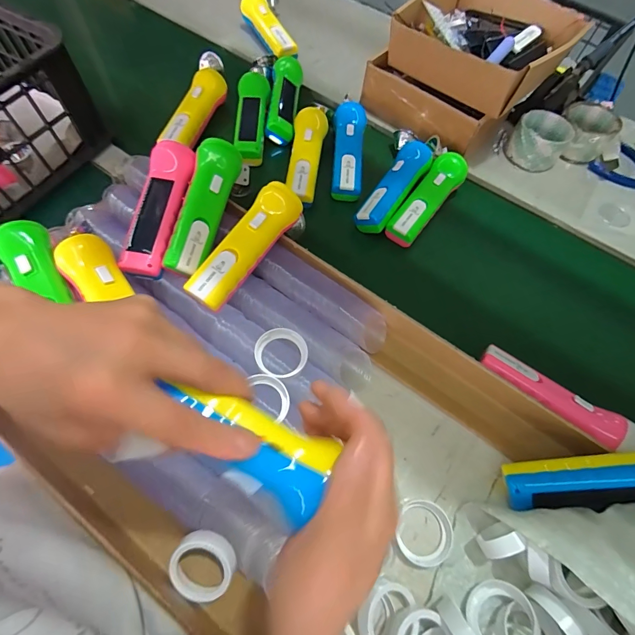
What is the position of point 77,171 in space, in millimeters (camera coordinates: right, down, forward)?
(-341, -207, 512)

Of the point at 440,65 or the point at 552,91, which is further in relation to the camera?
the point at 552,91

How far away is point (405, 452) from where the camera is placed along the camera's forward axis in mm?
377

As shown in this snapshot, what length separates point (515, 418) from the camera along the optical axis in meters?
0.40

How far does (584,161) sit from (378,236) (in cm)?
38.7

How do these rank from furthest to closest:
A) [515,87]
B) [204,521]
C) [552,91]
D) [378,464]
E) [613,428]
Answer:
1. [552,91]
2. [515,87]
3. [613,428]
4. [204,521]
5. [378,464]

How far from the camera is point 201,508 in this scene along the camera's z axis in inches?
12.73

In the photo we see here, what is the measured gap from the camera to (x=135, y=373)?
16.7 centimetres

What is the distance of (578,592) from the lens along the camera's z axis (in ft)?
0.95

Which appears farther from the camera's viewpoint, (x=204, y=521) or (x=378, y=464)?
(x=204, y=521)

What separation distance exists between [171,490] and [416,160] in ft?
1.65

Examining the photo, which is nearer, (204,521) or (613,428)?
(204,521)

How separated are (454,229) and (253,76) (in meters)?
0.40

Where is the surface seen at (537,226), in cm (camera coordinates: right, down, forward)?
(33.4, -13.8, 54.8)

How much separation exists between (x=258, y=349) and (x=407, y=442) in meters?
0.19

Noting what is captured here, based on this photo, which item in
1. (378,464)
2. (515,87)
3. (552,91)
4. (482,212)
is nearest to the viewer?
(378,464)

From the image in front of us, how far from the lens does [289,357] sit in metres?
0.38

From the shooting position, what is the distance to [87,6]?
0.76m

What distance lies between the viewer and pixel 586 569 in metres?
0.27

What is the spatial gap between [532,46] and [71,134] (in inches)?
26.83

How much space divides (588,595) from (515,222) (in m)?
0.46

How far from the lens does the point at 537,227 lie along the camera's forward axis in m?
0.55

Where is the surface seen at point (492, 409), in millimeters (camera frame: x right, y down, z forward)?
(192, 101, 396)
